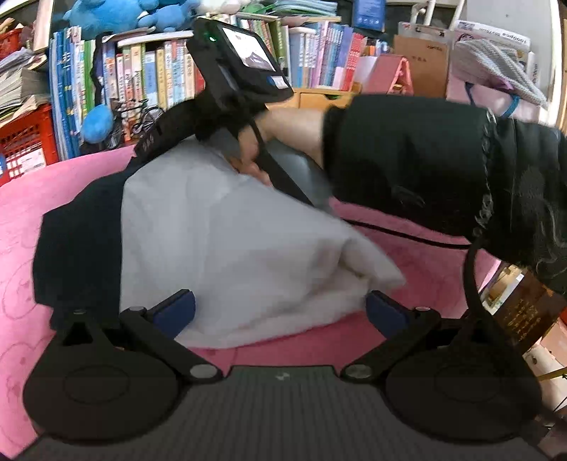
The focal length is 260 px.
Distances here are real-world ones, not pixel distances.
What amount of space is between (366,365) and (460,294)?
0.169 meters

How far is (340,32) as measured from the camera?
634mm

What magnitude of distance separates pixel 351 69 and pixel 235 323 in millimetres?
844

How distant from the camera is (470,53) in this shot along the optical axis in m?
0.400

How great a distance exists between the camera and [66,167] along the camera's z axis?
0.357 metres

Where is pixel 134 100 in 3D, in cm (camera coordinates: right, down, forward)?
(-31.3, -26.8, 44.5)

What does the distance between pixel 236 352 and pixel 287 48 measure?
0.729m

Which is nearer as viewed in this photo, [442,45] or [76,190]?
[76,190]

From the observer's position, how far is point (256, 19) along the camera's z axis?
532 mm

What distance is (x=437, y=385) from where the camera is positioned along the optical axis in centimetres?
4.6

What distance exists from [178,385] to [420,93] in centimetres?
89.6

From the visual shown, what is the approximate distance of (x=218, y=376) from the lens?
0.058 m

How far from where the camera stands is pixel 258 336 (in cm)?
14.0

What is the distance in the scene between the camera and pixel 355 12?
2.025 ft

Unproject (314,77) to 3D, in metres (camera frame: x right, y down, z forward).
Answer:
(0.087, -0.430, 0.663)

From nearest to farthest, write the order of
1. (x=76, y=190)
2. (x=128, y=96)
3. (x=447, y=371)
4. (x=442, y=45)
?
(x=447, y=371) < (x=76, y=190) < (x=128, y=96) < (x=442, y=45)

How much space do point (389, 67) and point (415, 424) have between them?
0.808 meters

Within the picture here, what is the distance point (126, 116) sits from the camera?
0.459 m

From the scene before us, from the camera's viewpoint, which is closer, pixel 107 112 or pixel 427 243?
pixel 427 243

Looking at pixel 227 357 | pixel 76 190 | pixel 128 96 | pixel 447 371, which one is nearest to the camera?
pixel 447 371

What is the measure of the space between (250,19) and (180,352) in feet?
2.429

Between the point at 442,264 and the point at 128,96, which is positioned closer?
the point at 442,264

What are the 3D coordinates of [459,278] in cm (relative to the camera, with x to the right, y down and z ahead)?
(15.4, 4.4, 19.3)
